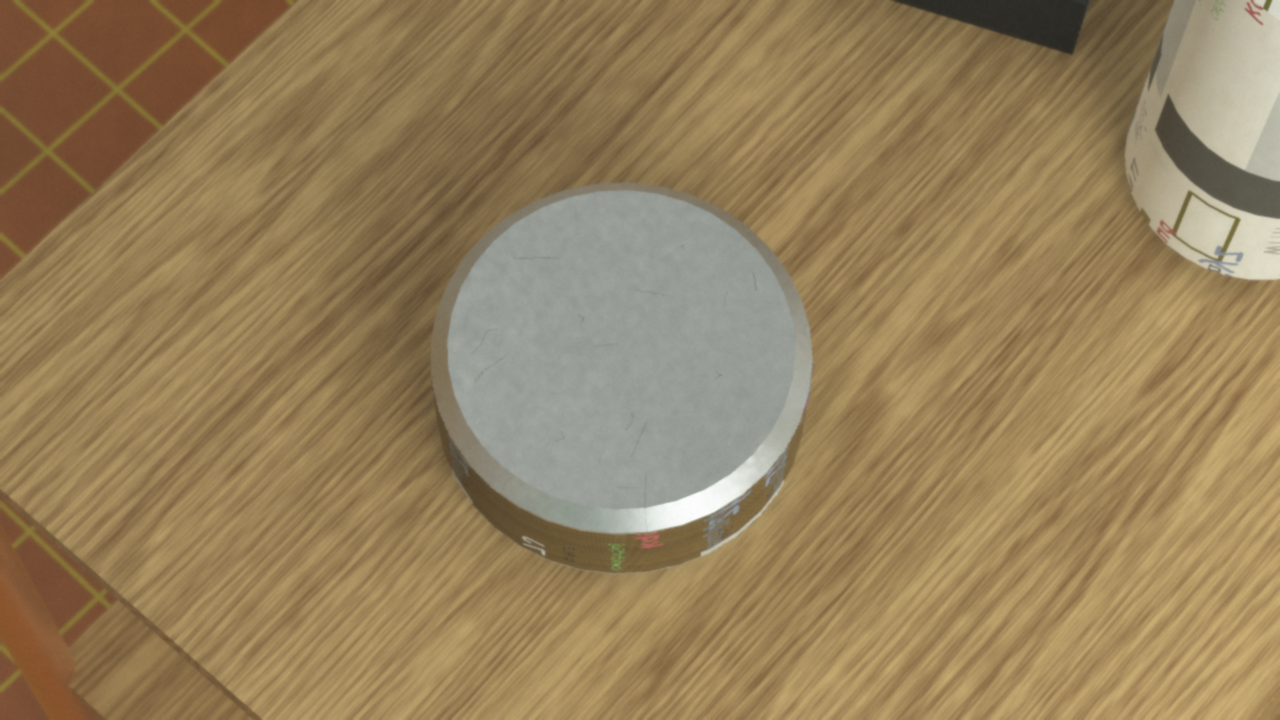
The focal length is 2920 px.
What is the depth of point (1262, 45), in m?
0.60
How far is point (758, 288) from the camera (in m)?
0.65
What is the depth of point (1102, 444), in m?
0.68
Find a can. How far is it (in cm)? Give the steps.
Position in the image: (621, 377)
Opposite edges: (613, 183), (631, 572)
Size in the image = √((631 − 613)² + (572 − 183)²) = 389 px
Actual size ≈ 8.8 cm
Distance from the camera = focal length × actual size / size in the image = 2920 × 8.8 / 389 = 66.1 cm
